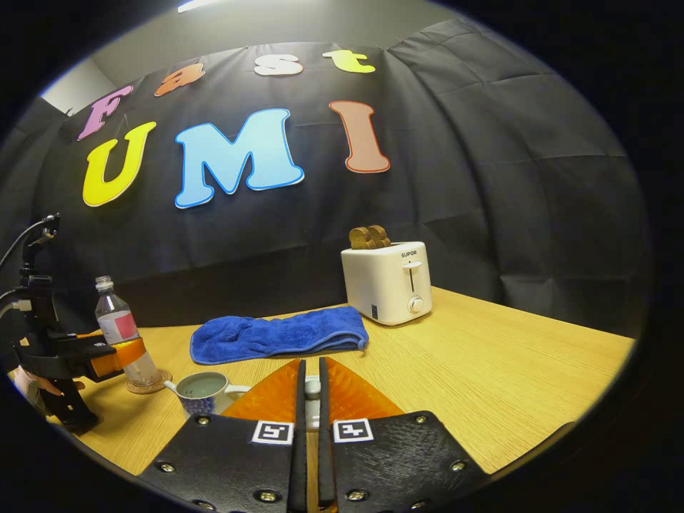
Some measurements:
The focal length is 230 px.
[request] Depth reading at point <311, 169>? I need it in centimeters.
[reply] 60.1 cm
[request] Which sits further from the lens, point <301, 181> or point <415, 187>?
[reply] point <415, 187>
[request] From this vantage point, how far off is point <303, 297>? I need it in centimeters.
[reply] 61.0 cm
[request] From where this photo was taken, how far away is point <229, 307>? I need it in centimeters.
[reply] 55.5 cm
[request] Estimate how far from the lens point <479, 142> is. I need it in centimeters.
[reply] 51.8 cm
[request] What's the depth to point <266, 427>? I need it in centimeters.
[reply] 5.6 cm
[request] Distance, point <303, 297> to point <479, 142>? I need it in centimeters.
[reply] 74.7 cm
